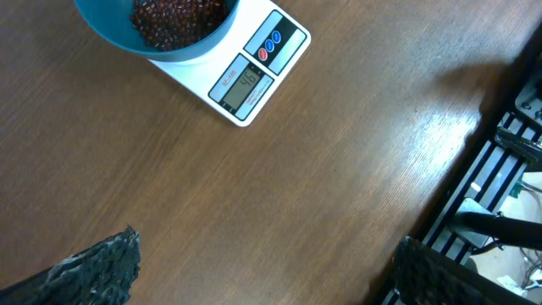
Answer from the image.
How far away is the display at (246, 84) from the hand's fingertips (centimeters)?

27.8 cm

